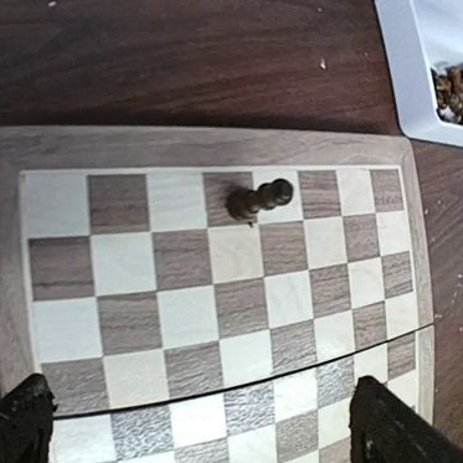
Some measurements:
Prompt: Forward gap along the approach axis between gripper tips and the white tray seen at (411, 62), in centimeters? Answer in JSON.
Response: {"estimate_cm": 26}

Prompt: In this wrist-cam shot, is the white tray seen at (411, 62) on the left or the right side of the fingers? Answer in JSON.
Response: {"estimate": "right"}

